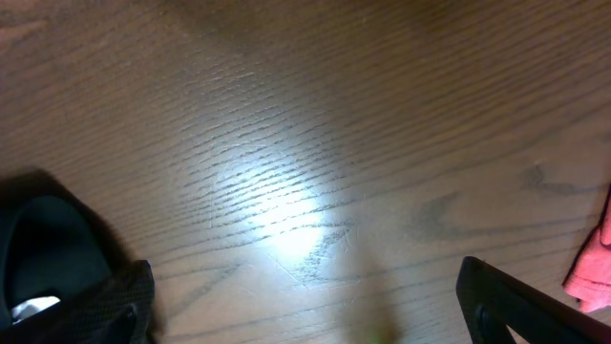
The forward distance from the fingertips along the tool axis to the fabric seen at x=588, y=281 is 0.113 m.
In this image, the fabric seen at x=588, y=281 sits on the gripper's right.
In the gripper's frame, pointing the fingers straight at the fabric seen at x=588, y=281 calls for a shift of 0.223 m right and 0.107 m down.
